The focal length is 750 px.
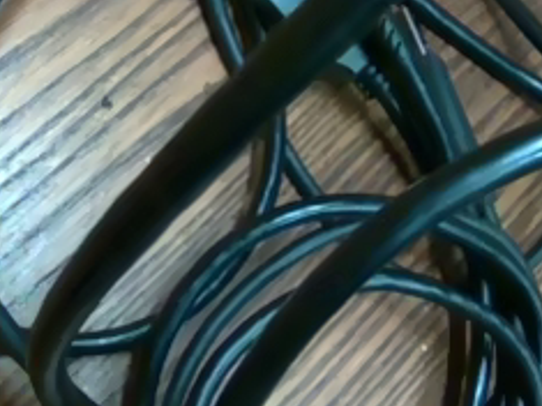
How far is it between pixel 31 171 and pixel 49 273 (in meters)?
0.02

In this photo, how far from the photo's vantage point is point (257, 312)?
0.505ft

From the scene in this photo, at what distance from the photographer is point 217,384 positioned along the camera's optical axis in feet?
0.47

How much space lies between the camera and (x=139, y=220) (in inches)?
2.59

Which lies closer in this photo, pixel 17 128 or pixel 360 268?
pixel 360 268

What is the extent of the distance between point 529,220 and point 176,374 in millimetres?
104

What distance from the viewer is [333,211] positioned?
159 millimetres

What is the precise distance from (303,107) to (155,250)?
0.05 metres

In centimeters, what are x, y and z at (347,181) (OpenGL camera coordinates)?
(1.7, 0.5, -17.8)

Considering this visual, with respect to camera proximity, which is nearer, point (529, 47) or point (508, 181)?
point (508, 181)

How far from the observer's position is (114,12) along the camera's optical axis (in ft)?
0.54

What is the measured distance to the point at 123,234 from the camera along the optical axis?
0.07m

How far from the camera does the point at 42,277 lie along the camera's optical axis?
0.474ft

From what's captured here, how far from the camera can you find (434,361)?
17.7cm

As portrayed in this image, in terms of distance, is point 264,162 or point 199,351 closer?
point 199,351

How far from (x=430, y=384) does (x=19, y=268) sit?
0.10 meters

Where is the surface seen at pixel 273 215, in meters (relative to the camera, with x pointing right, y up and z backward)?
(0.000, -0.003, -0.156)
